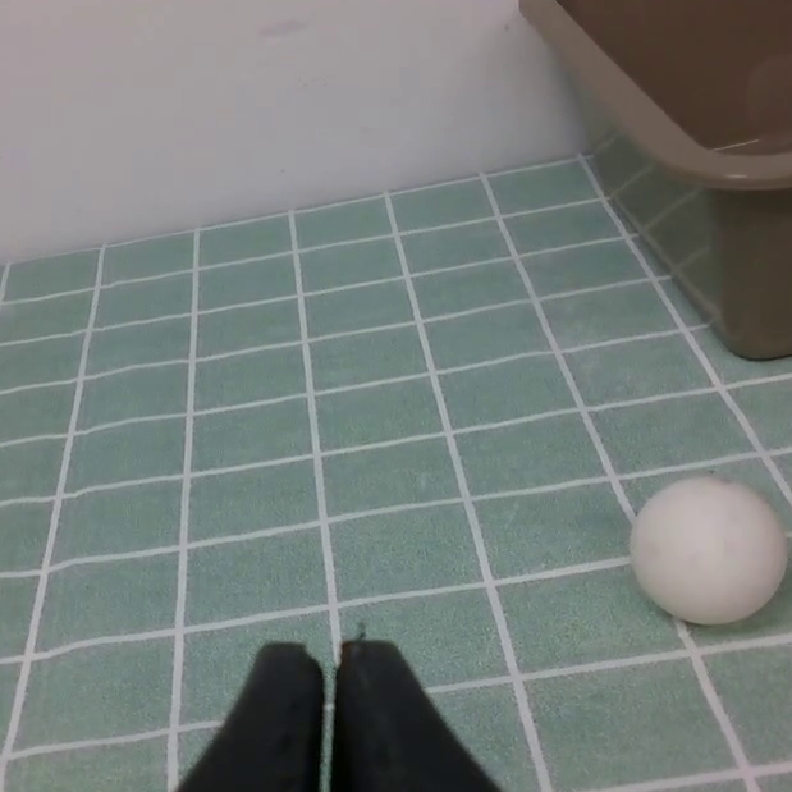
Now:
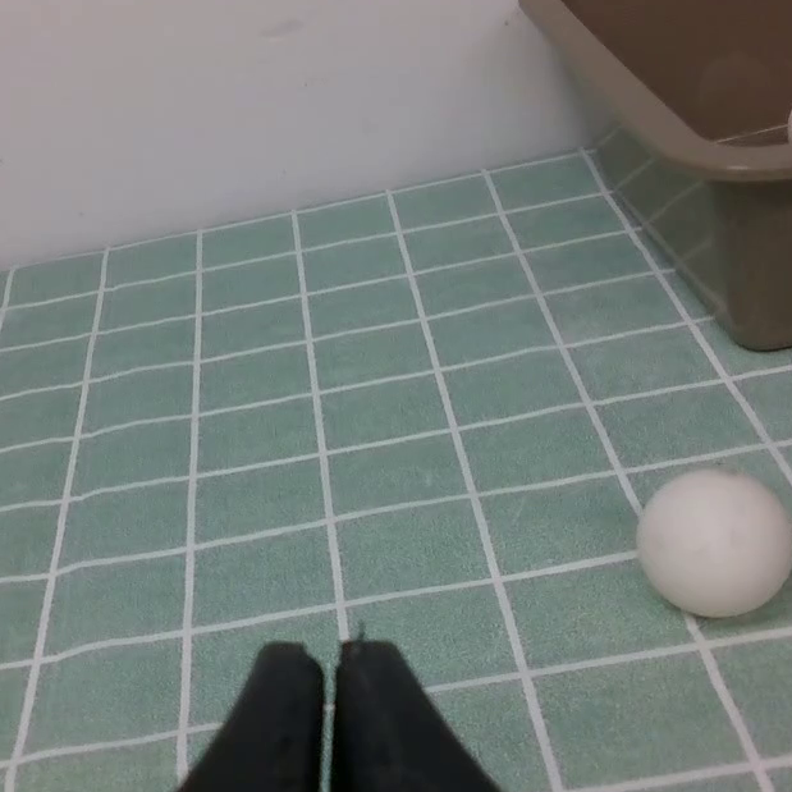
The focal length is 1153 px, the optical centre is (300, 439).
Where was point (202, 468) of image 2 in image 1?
[196, 467]
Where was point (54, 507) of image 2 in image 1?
[47, 503]
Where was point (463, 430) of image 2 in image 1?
[458, 434]
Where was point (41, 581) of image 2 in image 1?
[33, 577]
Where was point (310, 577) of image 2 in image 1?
[303, 578]
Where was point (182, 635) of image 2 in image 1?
[174, 633]
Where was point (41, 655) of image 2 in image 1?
[32, 651]
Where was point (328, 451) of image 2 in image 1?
[322, 452]
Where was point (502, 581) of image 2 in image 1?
[494, 585]
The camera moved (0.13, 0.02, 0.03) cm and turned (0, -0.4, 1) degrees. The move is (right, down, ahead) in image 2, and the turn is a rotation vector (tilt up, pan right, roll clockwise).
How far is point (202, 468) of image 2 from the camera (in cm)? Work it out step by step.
Match in image 1: (196, 467)
Lens distortion: small
With the camera's turn undone = (196, 467) rotated by (0, 0.4, -1) degrees = (205, 469)
Shift in x = 205 − 202 = 3 px, too small to triangulate
Estimated depth ≈ 40.9 cm
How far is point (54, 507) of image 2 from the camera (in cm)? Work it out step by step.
Match in image 1: (47, 503)
Lens distortion: small
With the camera's turn undone = (47, 503) rotated by (0, 0.4, -1) degrees = (57, 507)
Shift in x = 57 − 54 = 3 px, too small to triangulate
Estimated depth ≈ 40.6 cm
